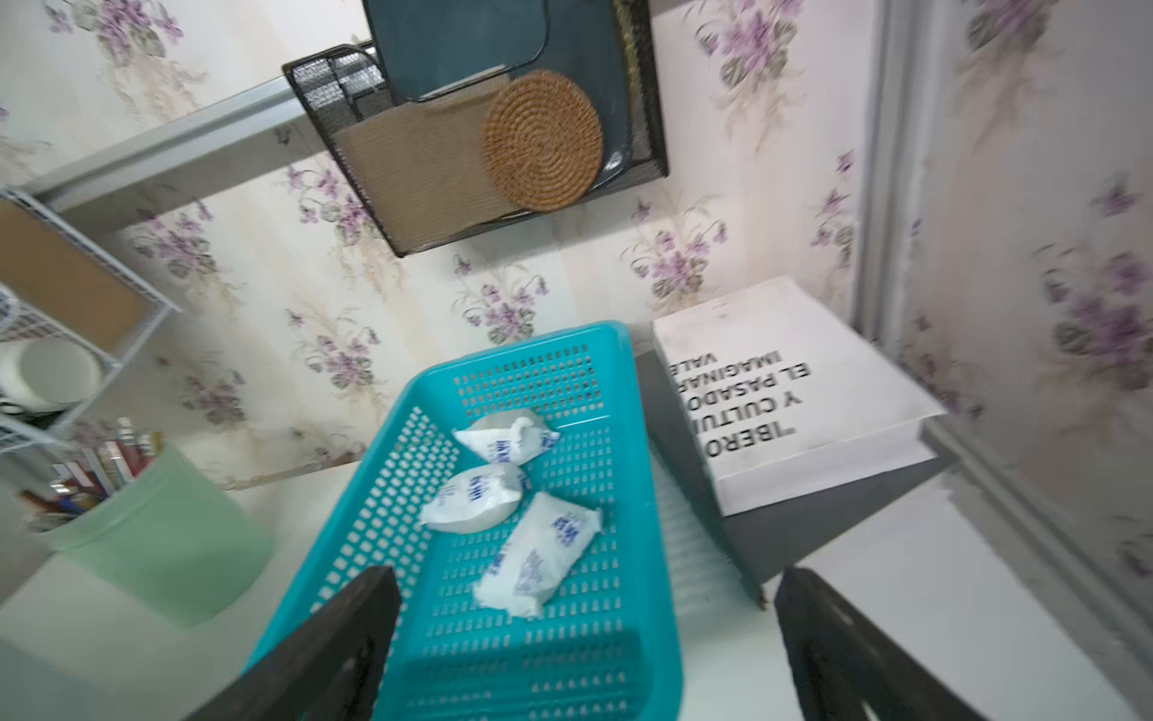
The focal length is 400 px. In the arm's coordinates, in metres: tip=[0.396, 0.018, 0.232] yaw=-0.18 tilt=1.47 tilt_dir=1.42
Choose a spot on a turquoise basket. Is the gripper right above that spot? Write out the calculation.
Turquoise basket: pixel (590, 662)
Going straight down, the gripper lands: below the picture
Offset right in the picture ≈ -0.059 m
Offset up in the picture ≈ 0.082 m
Picture right, in the arm's axes = (cos(yaw), sin(yaw)) = (cos(-0.18), sin(-0.18)) = (0.984, -0.179)
Picture up, in the arm's axes = (-sin(yaw), cos(yaw)) = (0.179, 0.984)
Move = offset right × picture right + offset up × picture up = -0.059 × (0.984, -0.179) + 0.082 × (0.179, 0.984) = (-0.043, 0.091) m
New position = tip + move = (0.396, 0.018) + (-0.043, 0.091) = (0.353, 0.109) m
Distance to move = √((-0.043)² + 0.091²) = 0.101 m
Lined up (within 0.02 m)? 0.101 ≥ 0.02, so no
